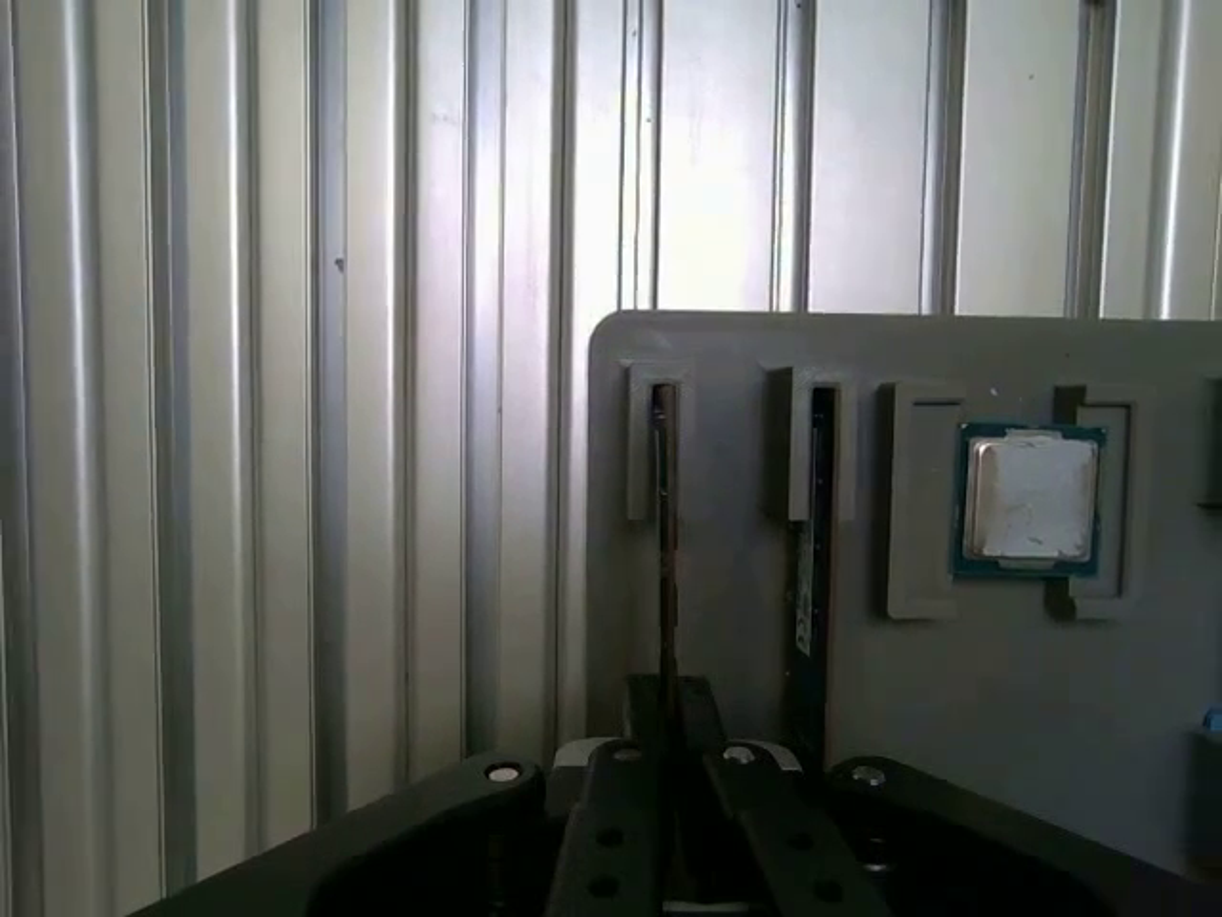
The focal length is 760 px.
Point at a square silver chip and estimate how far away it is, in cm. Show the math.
Pixel: (1033, 478)
Opposite edges: (1026, 565), (1035, 431)
Size in pixels = sqrt((1035 - 1026)^2 + (565 - 431)^2) = 134 px
Real size: about 3.2 cm
Distance = focal length * real size / size in pixels = 760 * 3.2 / 134 = 18.1 cm
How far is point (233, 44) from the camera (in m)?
0.187
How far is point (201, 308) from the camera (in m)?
0.191
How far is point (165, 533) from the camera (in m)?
0.194
